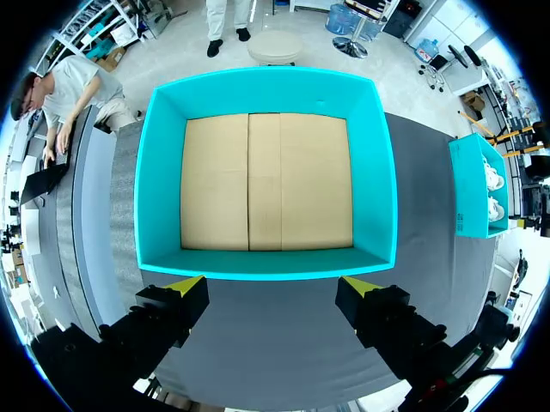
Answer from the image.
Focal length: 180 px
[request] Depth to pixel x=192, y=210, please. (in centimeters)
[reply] 34.2 cm.
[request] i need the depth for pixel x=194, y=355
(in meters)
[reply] That's 0.345 m.
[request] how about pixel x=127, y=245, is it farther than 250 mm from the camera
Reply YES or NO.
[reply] YES.
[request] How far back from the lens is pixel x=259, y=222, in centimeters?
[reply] Approximately 34.3 cm.
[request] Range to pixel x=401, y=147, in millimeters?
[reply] Approximately 349 mm.
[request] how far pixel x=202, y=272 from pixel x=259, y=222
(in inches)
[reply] 6.3 in
